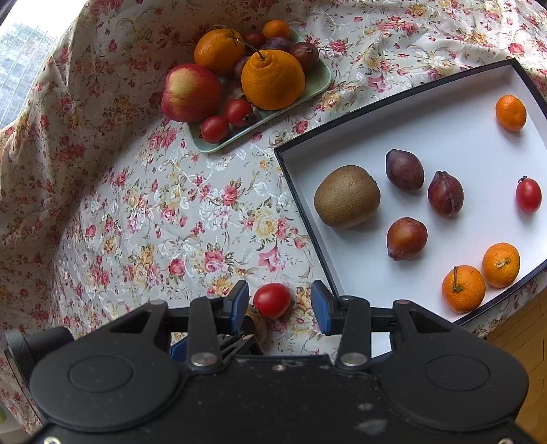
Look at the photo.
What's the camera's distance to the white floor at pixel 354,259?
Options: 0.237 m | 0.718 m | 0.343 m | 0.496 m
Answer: 0.237 m
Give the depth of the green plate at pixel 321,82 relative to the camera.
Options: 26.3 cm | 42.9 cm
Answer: 26.3 cm
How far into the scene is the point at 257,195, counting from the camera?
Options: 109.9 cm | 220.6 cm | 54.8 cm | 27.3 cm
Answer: 27.3 cm
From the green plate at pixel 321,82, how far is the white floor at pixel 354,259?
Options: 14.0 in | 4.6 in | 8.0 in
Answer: 8.0 in
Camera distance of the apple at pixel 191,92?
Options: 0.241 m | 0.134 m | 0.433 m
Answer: 0.241 m
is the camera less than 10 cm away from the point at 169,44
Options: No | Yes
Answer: No
